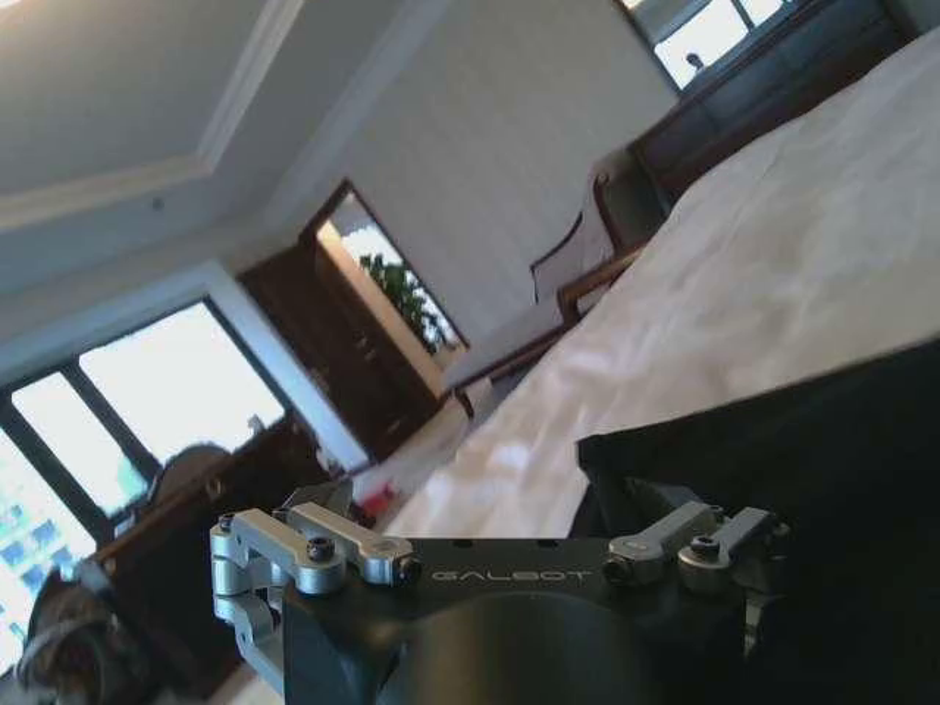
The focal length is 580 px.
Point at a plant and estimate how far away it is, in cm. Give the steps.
Position in the image: (400, 285)
Edge pixels: (376, 256), (441, 340)
Apparent size = √((441 - 376)² + (340 - 256)²) = 106 px
Real size ≈ 95.0 cm
Distance from the camera = focal length · real size / apparent size = 580 · 95.0 / 106 = 519.8 cm
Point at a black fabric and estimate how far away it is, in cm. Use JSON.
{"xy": [833, 451], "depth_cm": 21.8}
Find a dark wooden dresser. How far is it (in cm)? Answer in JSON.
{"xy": [820, 44], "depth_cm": 238.8}
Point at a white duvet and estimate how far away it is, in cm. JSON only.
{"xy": [790, 268], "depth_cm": 42.9}
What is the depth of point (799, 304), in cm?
36.7
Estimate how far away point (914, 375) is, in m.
0.223
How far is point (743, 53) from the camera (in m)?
2.537
